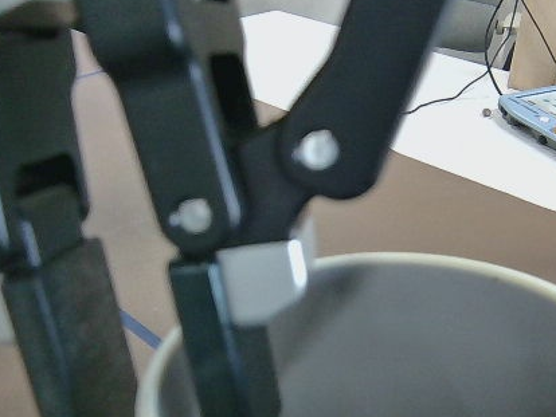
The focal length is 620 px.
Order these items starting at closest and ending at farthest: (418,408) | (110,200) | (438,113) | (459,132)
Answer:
1. (418,408)
2. (110,200)
3. (459,132)
4. (438,113)

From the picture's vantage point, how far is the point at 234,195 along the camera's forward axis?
0.115 meters

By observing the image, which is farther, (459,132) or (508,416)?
(459,132)

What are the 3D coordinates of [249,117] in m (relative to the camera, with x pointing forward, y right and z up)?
(0.128, -0.006, 0.018)

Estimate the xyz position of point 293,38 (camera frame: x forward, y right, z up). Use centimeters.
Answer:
(150.0, 3.8, 40.3)

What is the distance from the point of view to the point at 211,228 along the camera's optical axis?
4.61 inches

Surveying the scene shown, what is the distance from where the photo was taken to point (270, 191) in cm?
11.7

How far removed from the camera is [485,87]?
123.7cm

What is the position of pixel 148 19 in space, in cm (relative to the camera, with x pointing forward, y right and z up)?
(10.2, -2.0, 3.0)

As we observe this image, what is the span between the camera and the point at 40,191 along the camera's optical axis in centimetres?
13.0

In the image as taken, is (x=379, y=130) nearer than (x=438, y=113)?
Yes

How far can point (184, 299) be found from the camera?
0.125 metres

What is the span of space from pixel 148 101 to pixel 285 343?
67 millimetres

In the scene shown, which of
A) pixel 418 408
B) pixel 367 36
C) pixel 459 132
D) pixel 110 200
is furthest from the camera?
pixel 459 132

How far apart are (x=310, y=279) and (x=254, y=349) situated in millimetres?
23

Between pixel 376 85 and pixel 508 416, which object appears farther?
pixel 508 416

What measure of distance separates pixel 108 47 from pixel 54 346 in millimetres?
61

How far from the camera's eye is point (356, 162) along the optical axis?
113 millimetres

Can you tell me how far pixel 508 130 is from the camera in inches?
41.59

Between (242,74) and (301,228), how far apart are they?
3.5 centimetres

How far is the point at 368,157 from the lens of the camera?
0.112 meters

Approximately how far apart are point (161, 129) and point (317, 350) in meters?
0.069

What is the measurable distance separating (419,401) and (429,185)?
0.548 metres
